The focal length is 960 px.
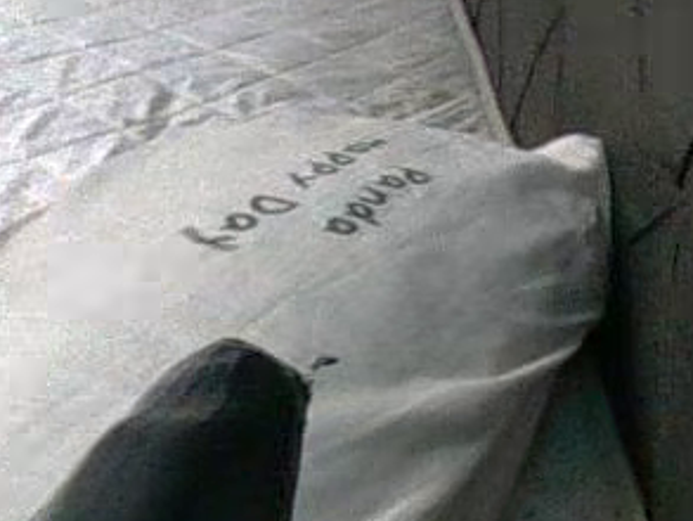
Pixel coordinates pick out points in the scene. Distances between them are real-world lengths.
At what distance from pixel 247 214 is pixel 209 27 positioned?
72.6 cm

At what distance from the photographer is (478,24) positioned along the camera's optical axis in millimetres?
1097

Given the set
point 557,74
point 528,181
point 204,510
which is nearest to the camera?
point 204,510

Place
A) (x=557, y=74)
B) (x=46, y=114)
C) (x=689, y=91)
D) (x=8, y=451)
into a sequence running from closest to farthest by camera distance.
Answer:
(x=8, y=451) < (x=689, y=91) < (x=557, y=74) < (x=46, y=114)

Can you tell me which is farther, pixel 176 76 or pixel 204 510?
pixel 176 76

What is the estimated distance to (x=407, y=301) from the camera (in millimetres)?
455

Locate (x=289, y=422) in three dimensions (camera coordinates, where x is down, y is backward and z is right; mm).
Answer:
(17, -100, -6)

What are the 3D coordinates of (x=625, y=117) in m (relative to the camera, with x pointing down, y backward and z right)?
(-0.084, -0.558, 0.164)

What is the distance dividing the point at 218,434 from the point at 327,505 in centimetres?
28.8

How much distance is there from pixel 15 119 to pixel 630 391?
0.668m

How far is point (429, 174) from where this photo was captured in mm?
541

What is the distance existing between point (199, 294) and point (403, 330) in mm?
90

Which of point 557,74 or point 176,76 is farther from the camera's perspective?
point 176,76

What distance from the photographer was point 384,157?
55.9 centimetres

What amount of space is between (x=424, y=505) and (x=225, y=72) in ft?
2.500

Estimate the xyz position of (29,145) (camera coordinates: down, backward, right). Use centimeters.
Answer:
(-9.9, -93.1, -27.7)

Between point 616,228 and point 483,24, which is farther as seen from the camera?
point 483,24

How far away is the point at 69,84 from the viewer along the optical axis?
104.4 centimetres

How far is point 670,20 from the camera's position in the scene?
47.7cm

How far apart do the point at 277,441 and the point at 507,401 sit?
1.186ft

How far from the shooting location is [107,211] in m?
0.530

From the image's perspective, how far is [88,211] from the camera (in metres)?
0.544

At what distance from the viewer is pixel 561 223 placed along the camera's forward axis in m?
0.552
